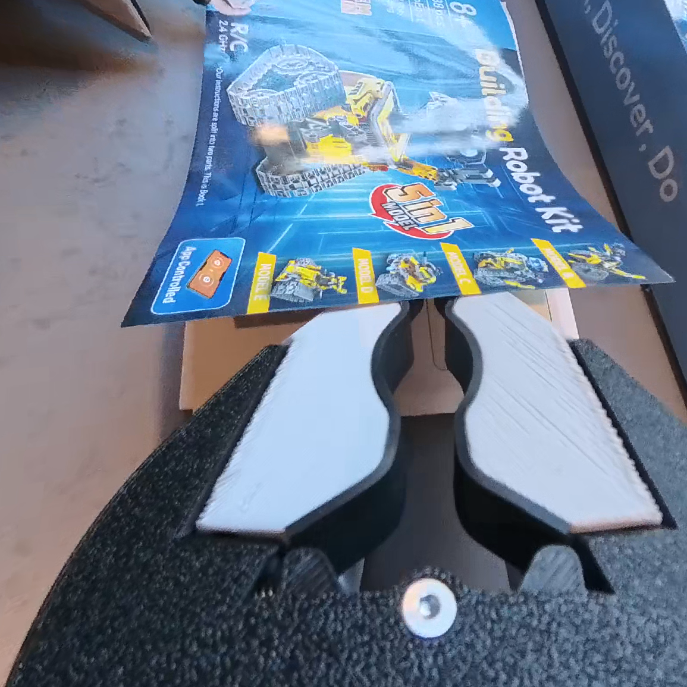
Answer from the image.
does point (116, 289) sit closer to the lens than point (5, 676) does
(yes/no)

no

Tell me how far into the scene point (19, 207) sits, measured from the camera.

roughly 164 millimetres

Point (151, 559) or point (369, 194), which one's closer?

point (151, 559)

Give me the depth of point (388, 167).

roughly 159 millimetres

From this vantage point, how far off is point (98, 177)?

roughly 168 millimetres

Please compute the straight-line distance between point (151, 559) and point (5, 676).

roughly 96 millimetres

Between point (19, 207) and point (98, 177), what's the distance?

roughly 23 millimetres

